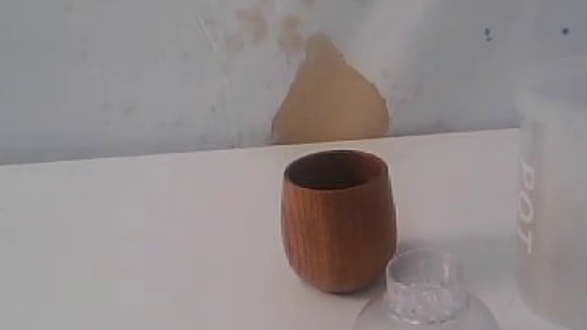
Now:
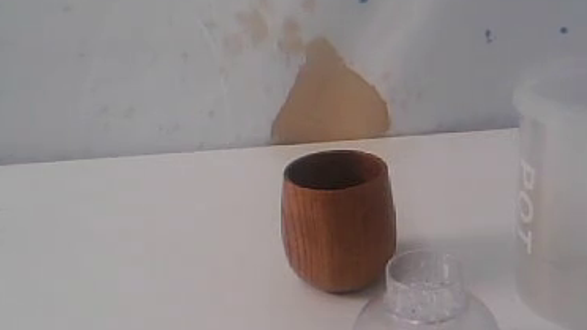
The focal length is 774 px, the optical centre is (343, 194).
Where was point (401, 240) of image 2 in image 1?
[401, 240]
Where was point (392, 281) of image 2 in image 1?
[392, 282]
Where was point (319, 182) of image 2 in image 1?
[319, 182]
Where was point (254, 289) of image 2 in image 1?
[254, 289]
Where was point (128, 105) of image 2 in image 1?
[128, 103]
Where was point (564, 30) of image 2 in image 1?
[565, 32]
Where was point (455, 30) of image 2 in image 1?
[455, 29]
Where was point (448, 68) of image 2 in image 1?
[448, 67]
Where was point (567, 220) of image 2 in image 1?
[567, 220]
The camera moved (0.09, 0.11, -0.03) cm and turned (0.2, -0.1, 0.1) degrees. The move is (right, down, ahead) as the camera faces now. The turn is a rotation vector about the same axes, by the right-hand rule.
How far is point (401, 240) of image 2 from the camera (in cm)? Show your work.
Same point in image 1: (401, 240)
Lens distortion: small
Corrected for the turn = (401, 240) rotated by (-0.2, 0.1, -0.1) degrees = (402, 243)
Shift in y = 243 − 240 = 3 px, too small to triangulate
Depth by eye ≈ 55.4 cm
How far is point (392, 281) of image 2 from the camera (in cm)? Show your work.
Same point in image 1: (392, 282)
Lens distortion: small
Corrected for the turn = (392, 282) rotated by (-0.2, 0.1, -0.1) degrees = (394, 285)
Shift in y = 285 − 281 = 4 px, too small to triangulate
Depth by eye ≈ 35.4 cm
